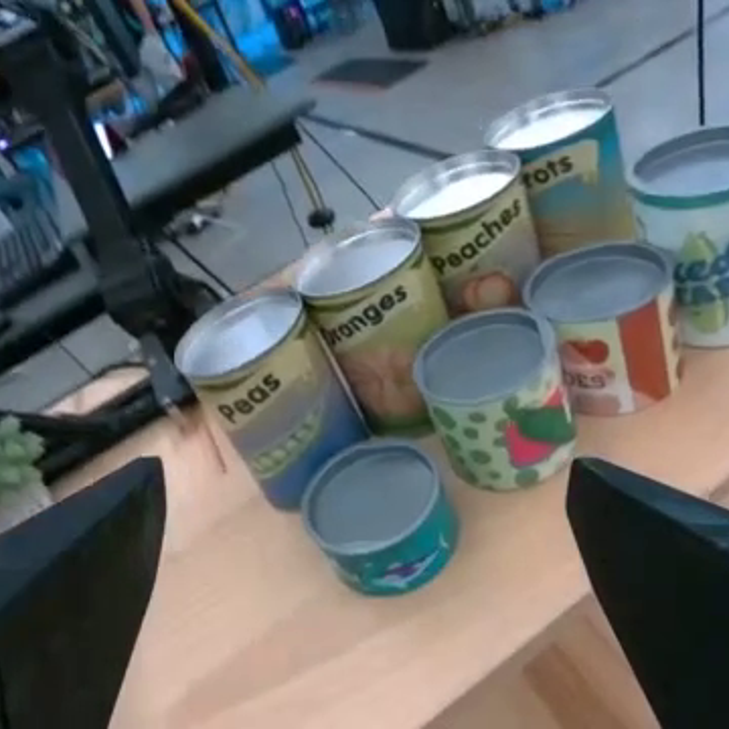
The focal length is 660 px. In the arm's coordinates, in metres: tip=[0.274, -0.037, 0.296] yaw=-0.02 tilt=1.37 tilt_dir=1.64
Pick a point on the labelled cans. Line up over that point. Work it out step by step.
Labelled cans: pixel (482, 365)
Spot straight below the gripper: below the picture
Offset right in the picture ≈ 0.025 m
Offset up in the picture ≈ 0.164 m
Picture right, in the arm's axes = (cos(yaw), sin(yaw)) = (cos(-0.02), sin(-0.02)) = (1.000, -0.020)
Picture up, in the arm's axes = (-sin(yaw), cos(yaw)) = (0.020, 1.000)
Move = offset right · picture right + offset up · picture up = 0.025 · (1.000, -0.020) + 0.164 · (0.020, 1.000) = (0.028, 0.164) m
Target = tip + move = (0.274, -0.037) + (0.028, 0.164) = (0.302, 0.127) m
Distance to move = √(0.028² + 0.164²) = 0.166 m
Lined up before moving (within 0.02 m)? 0.166 ≥ 0.02, so no
